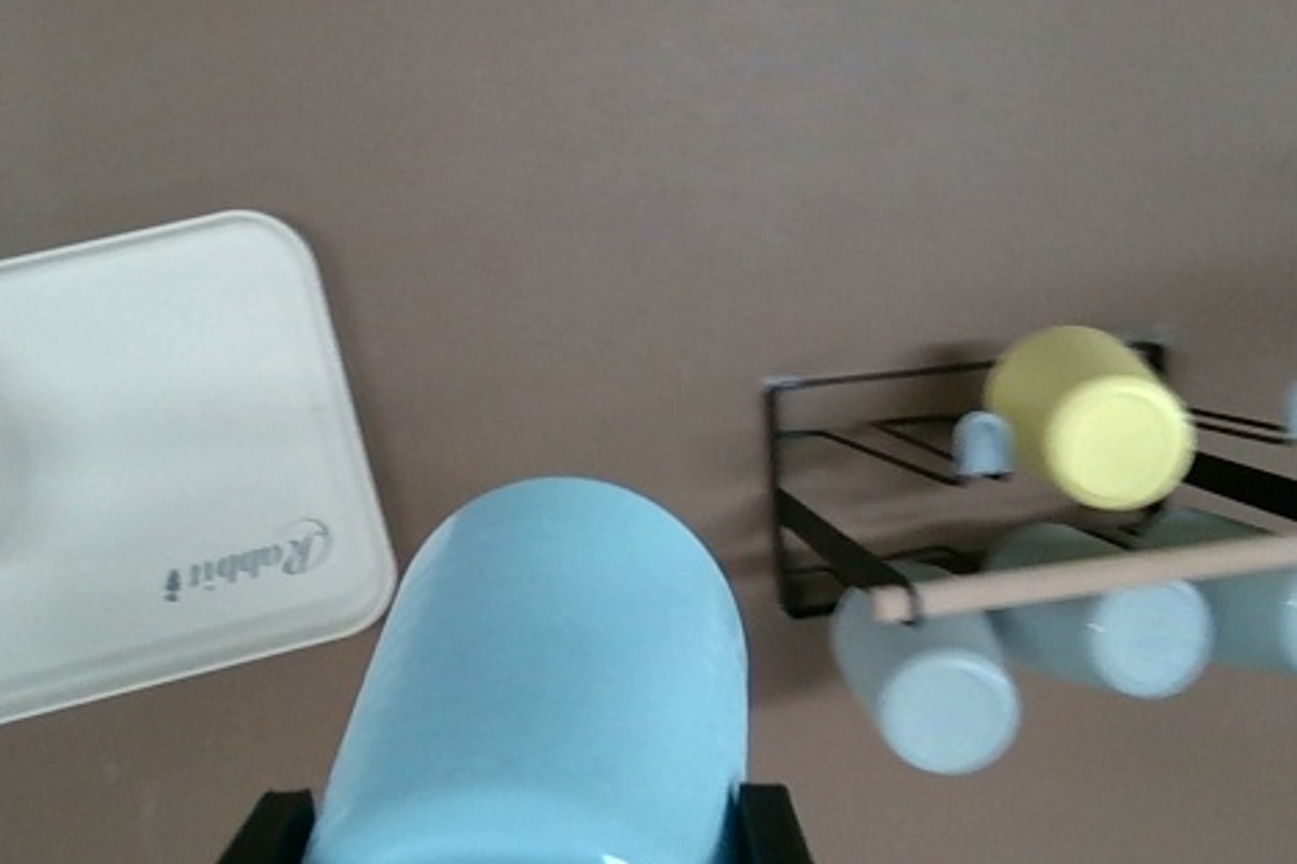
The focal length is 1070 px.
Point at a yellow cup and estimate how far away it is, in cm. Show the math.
Pixel: (1096, 423)
Edges: (1037, 471), (1143, 366)
Span in the image = sqrt((1143 - 1037)^2 + (471 - 366)^2) = 149 px
Actual span ≈ 6.0 cm
Distance from the camera = focal length * actual span / span in the image = 1070 * 6.0 / 149 = 43.1 cm
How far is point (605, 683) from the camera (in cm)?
14.6
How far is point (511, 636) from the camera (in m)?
0.155
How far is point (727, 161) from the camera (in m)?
0.547
